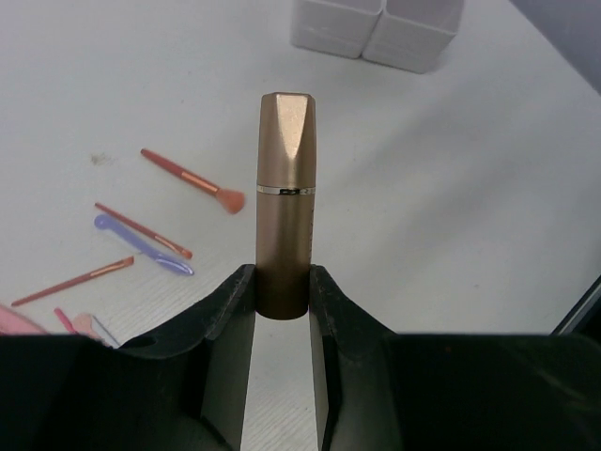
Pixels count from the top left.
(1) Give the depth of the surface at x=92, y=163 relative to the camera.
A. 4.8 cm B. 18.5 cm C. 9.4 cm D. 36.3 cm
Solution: D
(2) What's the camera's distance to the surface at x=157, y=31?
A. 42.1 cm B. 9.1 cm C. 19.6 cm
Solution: A
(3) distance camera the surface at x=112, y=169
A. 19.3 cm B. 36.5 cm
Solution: B
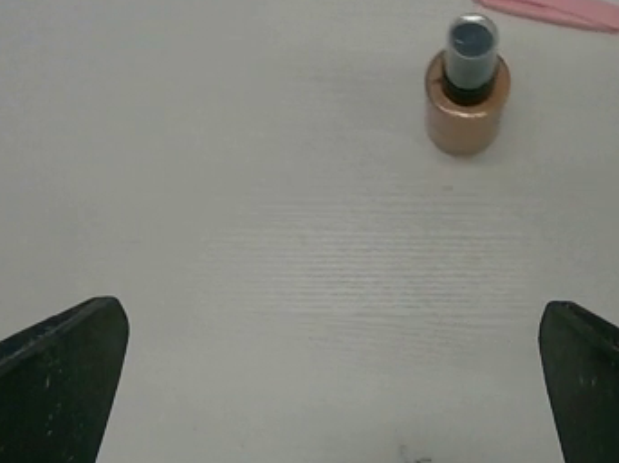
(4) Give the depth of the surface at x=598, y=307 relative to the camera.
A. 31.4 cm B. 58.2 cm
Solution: A
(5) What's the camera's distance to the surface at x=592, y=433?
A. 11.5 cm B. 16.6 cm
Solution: A
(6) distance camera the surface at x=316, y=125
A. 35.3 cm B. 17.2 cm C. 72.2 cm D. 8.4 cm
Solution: A
